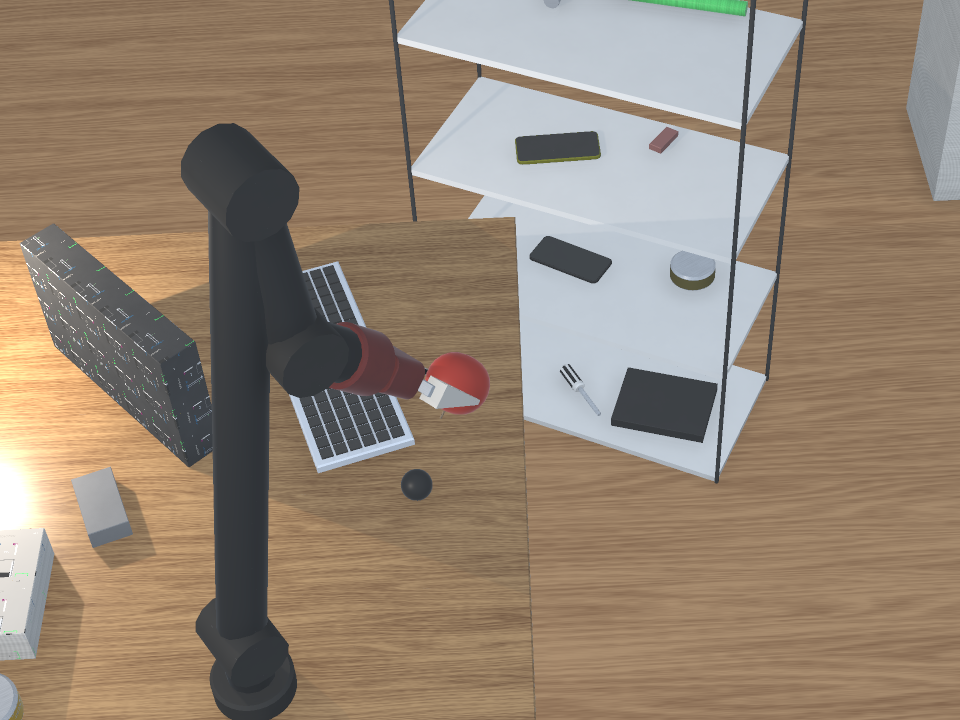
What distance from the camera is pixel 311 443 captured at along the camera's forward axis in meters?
2.194

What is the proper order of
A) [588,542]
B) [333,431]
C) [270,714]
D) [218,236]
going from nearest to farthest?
[218,236]
[270,714]
[333,431]
[588,542]

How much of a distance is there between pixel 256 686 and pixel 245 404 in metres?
0.435

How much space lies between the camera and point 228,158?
1452 millimetres

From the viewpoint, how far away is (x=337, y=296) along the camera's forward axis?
2.372m

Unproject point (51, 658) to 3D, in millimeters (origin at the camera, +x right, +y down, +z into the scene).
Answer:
(-504, 351, 2006)

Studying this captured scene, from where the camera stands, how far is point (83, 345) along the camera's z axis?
225.0 centimetres

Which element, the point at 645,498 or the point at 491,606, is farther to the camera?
the point at 645,498

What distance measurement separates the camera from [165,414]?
2145 mm

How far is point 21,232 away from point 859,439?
191.5 centimetres

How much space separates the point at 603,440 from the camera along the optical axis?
3345 millimetres

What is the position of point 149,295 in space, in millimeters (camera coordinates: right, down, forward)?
(-468, -91, 2418)

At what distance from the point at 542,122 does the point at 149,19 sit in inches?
66.14

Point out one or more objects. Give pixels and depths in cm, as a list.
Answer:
- ball (416, 484): 211.1 cm

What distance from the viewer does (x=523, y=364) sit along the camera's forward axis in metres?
3.496

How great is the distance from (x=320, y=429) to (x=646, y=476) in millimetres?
1217

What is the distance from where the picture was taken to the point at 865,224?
147.47 inches

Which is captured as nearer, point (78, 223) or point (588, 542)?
point (588, 542)
